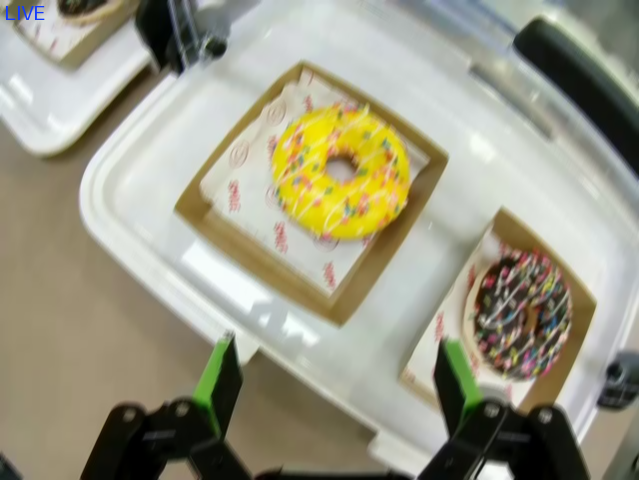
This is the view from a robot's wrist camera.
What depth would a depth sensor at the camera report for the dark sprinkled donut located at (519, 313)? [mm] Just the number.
221
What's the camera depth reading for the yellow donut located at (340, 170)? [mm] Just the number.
249
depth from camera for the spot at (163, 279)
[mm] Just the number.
217
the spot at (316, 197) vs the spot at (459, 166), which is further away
spot at (459, 166)
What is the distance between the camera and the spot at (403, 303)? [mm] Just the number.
250
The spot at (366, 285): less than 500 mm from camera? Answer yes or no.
yes
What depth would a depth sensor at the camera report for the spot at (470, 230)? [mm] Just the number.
266
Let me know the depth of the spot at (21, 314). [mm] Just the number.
217
